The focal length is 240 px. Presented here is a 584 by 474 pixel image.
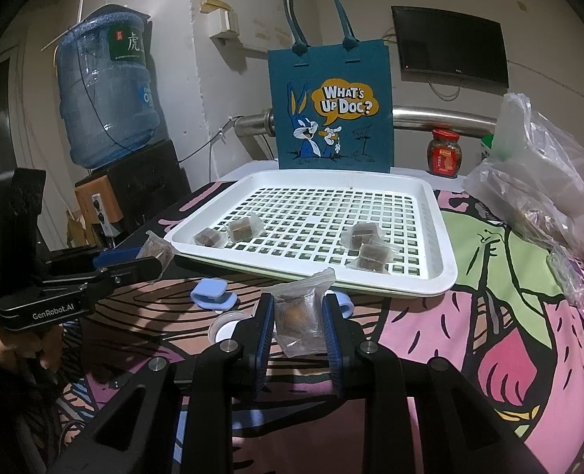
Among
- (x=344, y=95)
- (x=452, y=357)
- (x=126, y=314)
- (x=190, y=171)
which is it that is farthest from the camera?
(x=190, y=171)

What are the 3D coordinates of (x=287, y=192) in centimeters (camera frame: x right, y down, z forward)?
(-0.7, -7.4, 39.5)

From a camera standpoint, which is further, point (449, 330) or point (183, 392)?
point (449, 330)

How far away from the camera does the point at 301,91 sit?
1.468 feet

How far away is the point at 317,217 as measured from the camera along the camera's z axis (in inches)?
12.33

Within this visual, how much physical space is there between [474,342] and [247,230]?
258 millimetres

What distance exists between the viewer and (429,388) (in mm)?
54

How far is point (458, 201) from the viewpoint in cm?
32.3

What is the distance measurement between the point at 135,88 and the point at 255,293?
1.740 feet

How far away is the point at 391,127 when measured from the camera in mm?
407

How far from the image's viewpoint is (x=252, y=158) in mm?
736

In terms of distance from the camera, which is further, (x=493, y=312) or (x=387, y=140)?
(x=387, y=140)

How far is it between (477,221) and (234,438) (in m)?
0.384

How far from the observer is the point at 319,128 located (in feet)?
1.566

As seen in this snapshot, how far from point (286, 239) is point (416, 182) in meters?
0.225

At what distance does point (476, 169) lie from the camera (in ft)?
1.034

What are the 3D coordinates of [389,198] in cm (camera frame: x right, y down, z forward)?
(14.8, -5.9, 33.9)

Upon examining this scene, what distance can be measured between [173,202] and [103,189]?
0.214 m

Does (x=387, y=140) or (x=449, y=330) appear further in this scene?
(x=387, y=140)

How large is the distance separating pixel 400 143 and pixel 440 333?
1532 mm

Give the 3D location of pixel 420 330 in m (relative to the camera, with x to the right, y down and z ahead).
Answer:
(0.102, 0.074, 0.161)

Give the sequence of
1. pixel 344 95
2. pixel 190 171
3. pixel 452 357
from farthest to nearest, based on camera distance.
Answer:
pixel 190 171, pixel 344 95, pixel 452 357

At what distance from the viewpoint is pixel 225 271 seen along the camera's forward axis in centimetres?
25.8
